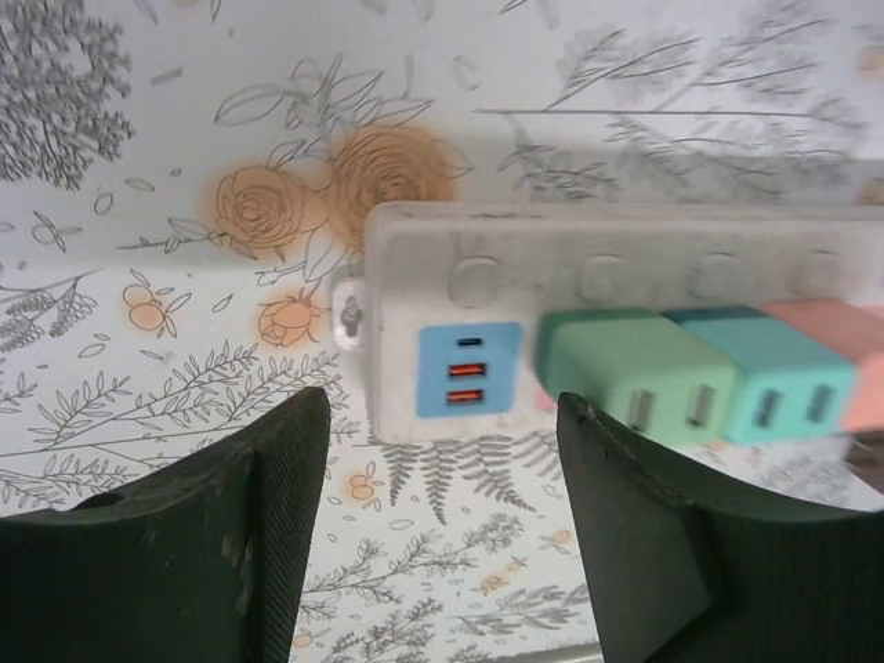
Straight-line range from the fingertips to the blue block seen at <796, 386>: 9.9 centimetres.
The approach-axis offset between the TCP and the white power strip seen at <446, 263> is 3.7 centimetres.
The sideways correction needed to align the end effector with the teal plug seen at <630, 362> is 4.9 centimetres right.
